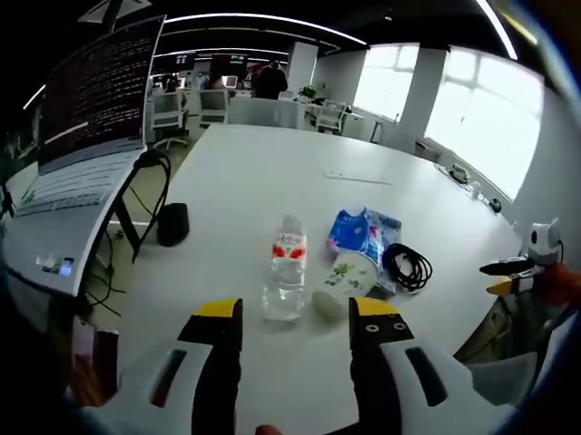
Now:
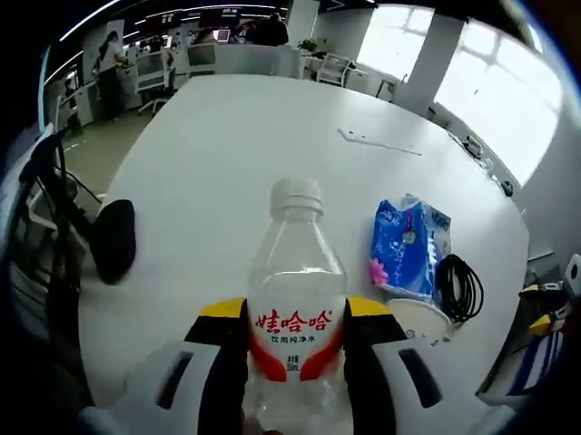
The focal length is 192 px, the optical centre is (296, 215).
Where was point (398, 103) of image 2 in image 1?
[383, 143]
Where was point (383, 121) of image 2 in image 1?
[361, 160]
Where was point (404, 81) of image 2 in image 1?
[396, 120]
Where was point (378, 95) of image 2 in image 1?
[372, 137]
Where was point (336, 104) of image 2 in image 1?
[323, 150]
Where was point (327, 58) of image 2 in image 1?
[325, 104]
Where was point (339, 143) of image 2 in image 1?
[320, 180]
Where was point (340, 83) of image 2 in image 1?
[338, 128]
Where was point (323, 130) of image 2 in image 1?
[310, 171]
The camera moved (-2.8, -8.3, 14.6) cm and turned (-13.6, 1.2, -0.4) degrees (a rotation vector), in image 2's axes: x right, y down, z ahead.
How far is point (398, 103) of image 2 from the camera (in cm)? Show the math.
In image 1: (383, 143)
Lens distortion: too large to triangulate
Depth by eye ≈ 117.1 cm
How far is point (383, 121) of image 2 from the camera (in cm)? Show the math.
In image 1: (361, 160)
Lens distortion: too large to triangulate
Depth by eye ≈ 56.9 cm
